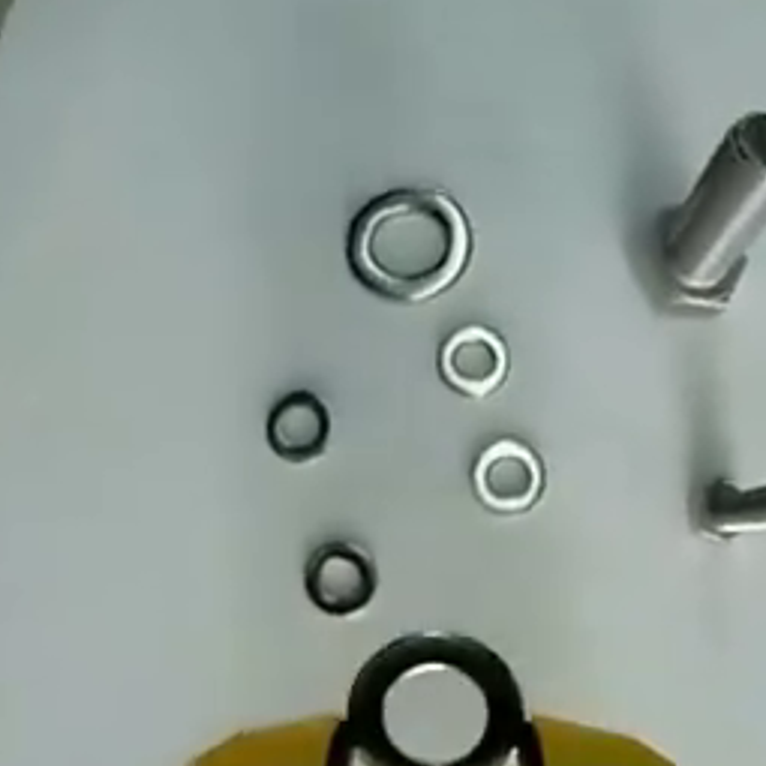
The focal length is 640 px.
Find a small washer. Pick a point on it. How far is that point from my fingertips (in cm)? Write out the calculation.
Where the fingertips would meet: at (431, 738), depth ≈ 12.5 cm
Small washer: at (503, 455), depth ≈ 17.1 cm
Forward = object depth - fingertip depth = 17.1 - 12.5 = 4.6 cm
Right of the fingertips ≈ 2.0 cm
Down from the fingertips ≈ -6.0 cm
Total distance = √(forward² + right² + down²) = √(4.6² + 2.0² + (-6.0)²) = 7.8 cm
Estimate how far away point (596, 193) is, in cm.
18.0
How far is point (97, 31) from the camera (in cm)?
21.0
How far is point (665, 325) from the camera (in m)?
0.173
